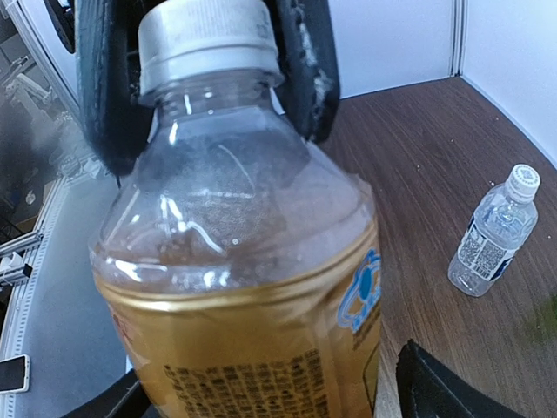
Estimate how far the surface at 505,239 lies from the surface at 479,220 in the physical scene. 3.5 cm.
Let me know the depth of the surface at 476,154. 47.2 cm.
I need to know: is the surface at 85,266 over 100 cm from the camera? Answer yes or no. No.
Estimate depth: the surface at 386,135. 55.4 cm.
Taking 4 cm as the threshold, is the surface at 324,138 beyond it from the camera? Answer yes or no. Yes.
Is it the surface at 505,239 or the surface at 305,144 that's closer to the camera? The surface at 305,144.
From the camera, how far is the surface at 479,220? 25.1 cm.
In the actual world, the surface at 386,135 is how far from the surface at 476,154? 18.5 cm.
